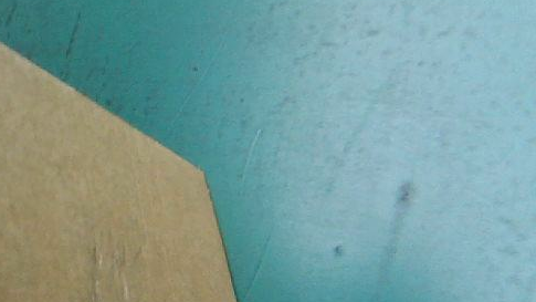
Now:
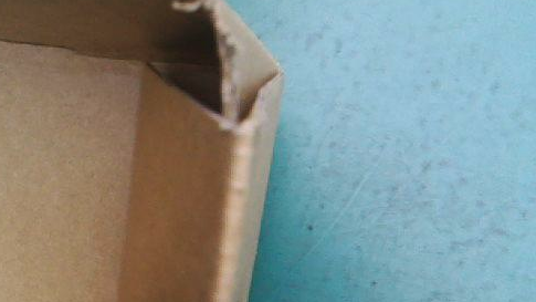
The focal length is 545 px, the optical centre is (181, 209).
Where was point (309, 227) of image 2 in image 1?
[195, 68]
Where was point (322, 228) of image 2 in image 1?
[204, 67]
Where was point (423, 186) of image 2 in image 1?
[272, 21]
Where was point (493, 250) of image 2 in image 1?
[325, 57]
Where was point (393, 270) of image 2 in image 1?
[256, 87]
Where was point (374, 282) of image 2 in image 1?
[243, 99]
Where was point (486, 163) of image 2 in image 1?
out of view
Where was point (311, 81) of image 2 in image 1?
out of view
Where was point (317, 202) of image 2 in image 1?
[199, 49]
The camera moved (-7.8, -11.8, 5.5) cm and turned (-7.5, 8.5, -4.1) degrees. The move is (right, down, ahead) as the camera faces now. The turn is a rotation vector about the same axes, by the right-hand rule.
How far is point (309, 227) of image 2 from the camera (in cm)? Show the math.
Match in image 1: (195, 68)
Lens distortion: small
Without the rotation = (195, 68) rotated by (7.5, -8.5, 4.1) degrees = (126, -14)
Shift in y = -14 − 227 = -241 px
Pixels from centre = -14 − 209 = -223 px
Depth = (focal length × move down − pixels from centre × move ahead) / shift = (545 × (-11.8) − (-223) × 5.5) / (-241) = (-6431 − (-1226.5)) / (-241) = -5204.5 / (-241) = 21.6 cm
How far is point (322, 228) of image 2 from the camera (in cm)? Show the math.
Match in image 1: (204, 67)
Lens distortion: small
Without the rotation = (204, 67) rotated by (7.5, -8.5, 4.1) degrees = (135, -14)
Shift in y = -14 − 228 = -242 px
Pixels from centre = -14 − 209 = -223 px
Depth = (focal length × move down − pixels from centre × move ahead) / shift = (545 × (-11.8) − (-223) × 5.5) / (-242) = (-6431 − (-1226.5)) / (-242) = -5204.5 / (-242) = 21.5 cm
